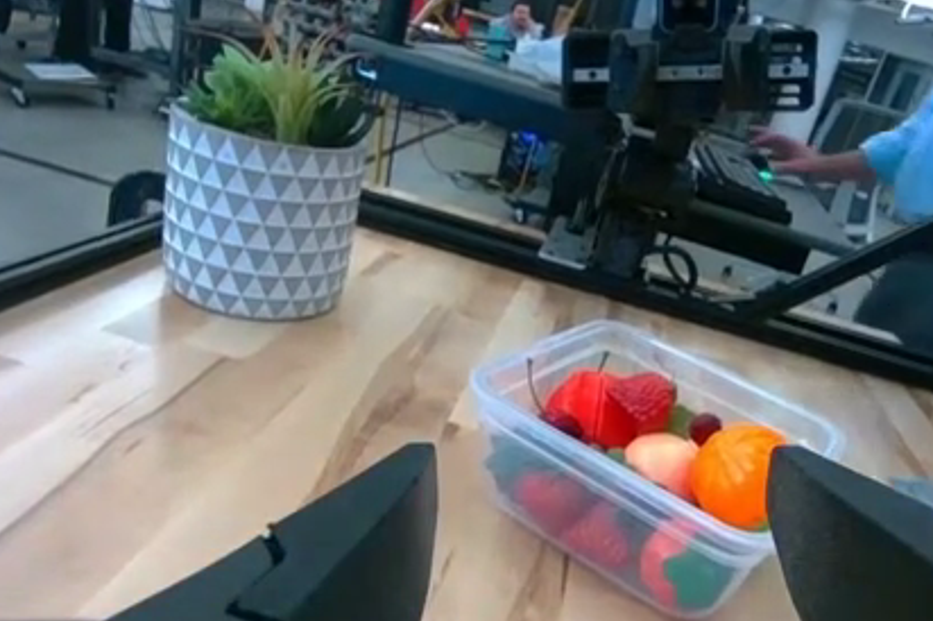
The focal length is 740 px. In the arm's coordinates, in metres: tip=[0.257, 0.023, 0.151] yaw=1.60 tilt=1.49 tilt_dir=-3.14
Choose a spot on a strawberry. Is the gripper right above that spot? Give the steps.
Strawberry: pixel (549, 497)
Spot straight below the gripper: below the image
Offset right in the image ~ 0.026 m
Offset up in the image ~ 0.171 m
Image right, in the arm's axes = (cos(yaw), sin(yaw)) = (cos(1.60), sin(1.60)) = (-0.029, 1.000)
Image up, in the arm's axes = (-sin(yaw), cos(yaw)) = (-1.000, -0.029)
Move = offset right * image right + offset up * image up = 0.026 * (-0.029, 1.000) + 0.171 * (-1.000, -0.029) = (-0.172, 0.021) m
Target = tip + move = (0.257, 0.023) + (-0.172, 0.021) = (0.085, 0.044) m
Length of the move = sqrt((-0.172)**2 + 0.021**2) = 0.173 m
Lined up (within 0.02 m)? 0.173 >= 0.02, so no
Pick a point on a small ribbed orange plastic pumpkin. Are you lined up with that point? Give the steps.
Small ribbed orange plastic pumpkin: pixel (737, 454)
Spot straight below the gripper: below the image
Offset right in the image ~ 0.113 m
Offset up in the image ~ 0.203 m
Image right, in the arm's axes = (cos(yaw), sin(yaw)) = (cos(1.60), sin(1.60)) = (-0.029, 1.000)
Image up, in the arm's axes = (-sin(yaw), cos(yaw)) = (-1.000, -0.029)
Move = offset right * image right + offset up * image up = 0.113 * (-0.029, 1.000) + 0.203 * (-1.000, -0.029) = (-0.206, 0.107) m
Target = tip + move = (0.257, 0.023) + (-0.206, 0.107) = (0.051, 0.130) m
Length of the move = sqrt((-0.206)**2 + 0.107**2) = 0.232 m
Lined up (within 0.02 m)? 0.232 >= 0.02, so no
